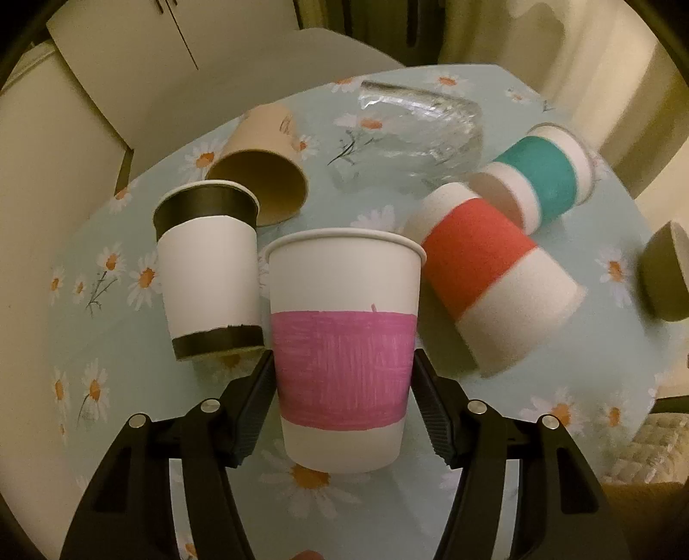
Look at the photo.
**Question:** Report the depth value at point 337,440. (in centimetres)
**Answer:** 8.9 centimetres

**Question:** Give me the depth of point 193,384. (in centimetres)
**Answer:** 15.7 centimetres

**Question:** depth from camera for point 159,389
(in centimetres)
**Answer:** 15.7 centimetres

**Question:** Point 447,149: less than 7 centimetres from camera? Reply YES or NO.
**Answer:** NO

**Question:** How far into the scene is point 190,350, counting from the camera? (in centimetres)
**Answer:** 11.2 centimetres

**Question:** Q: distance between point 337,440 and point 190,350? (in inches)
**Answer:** 3.2 inches

